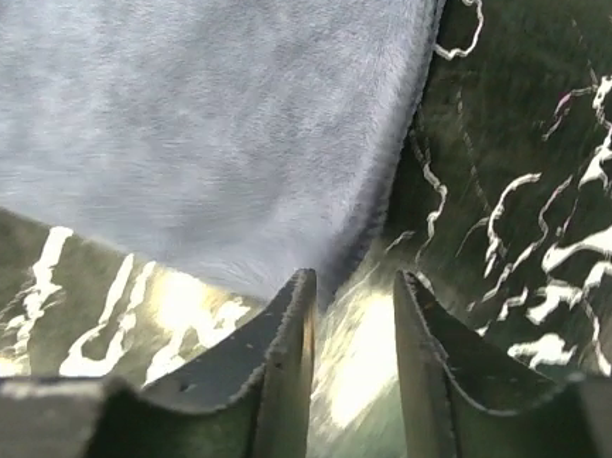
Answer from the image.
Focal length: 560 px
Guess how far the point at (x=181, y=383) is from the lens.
Roughly 7.8 cm
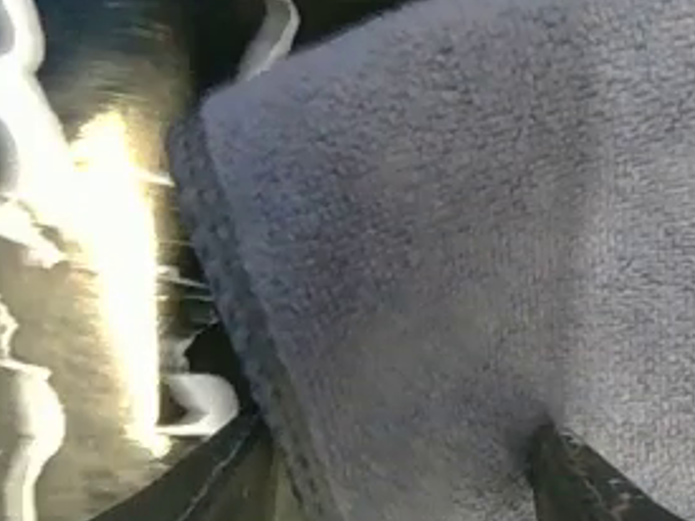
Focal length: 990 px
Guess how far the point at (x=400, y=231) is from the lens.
Roughly 13.5 cm
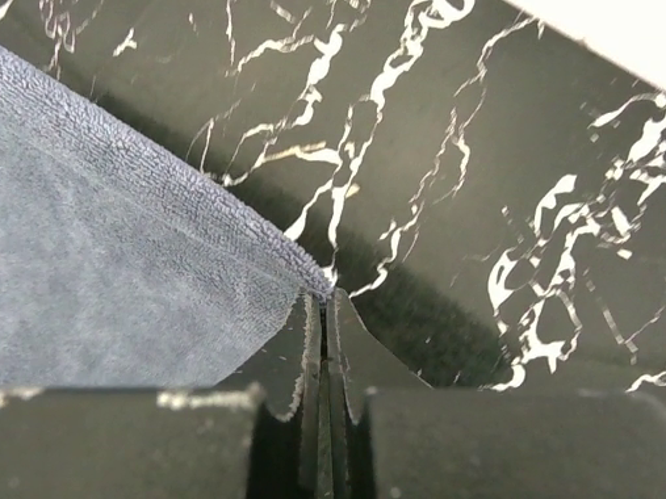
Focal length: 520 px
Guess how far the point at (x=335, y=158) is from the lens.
Roughly 25.7 cm
